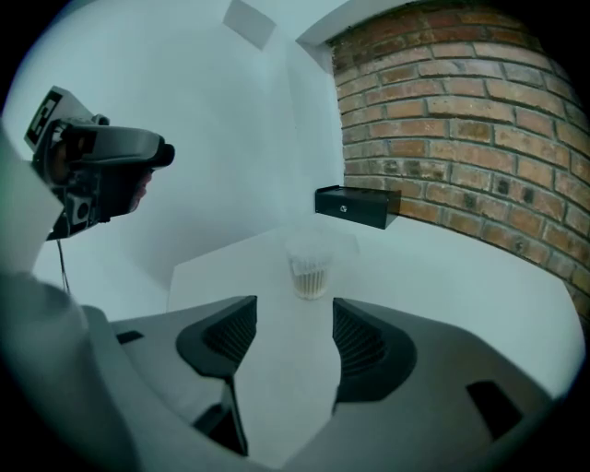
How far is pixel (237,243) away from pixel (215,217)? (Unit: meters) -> Just about 0.096 m.
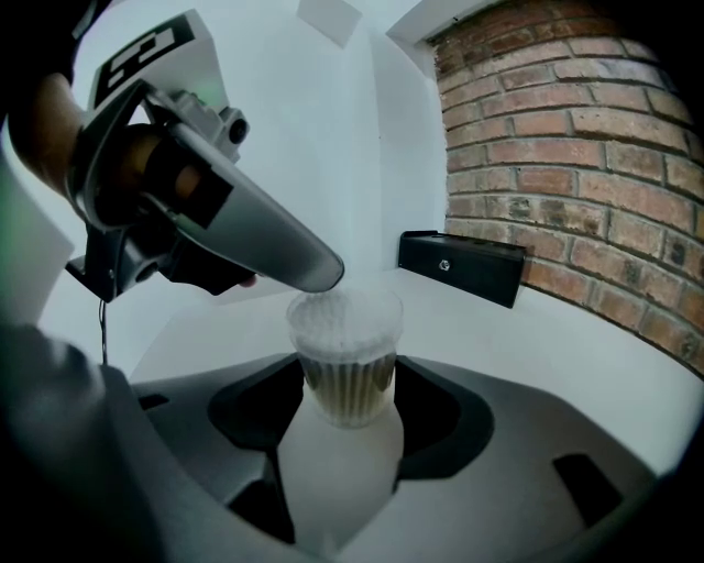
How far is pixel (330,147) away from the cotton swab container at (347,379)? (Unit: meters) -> Just about 0.355 m.
